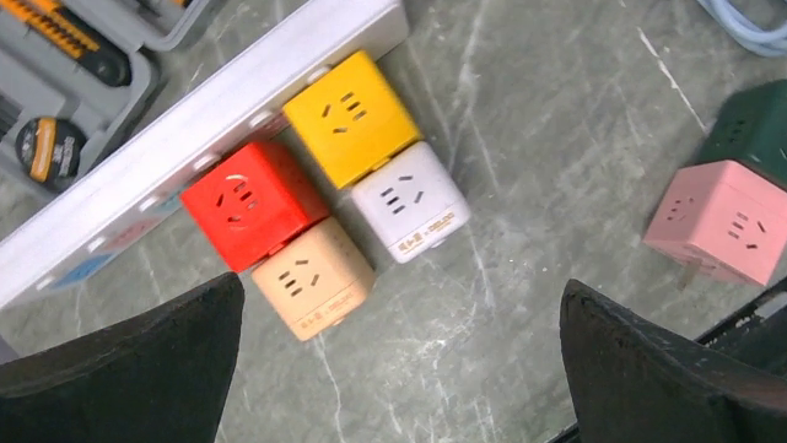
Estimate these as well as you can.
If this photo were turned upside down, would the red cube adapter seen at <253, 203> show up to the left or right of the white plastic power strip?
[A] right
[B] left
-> B
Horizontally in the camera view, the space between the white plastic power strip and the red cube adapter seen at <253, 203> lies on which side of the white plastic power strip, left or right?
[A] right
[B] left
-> A
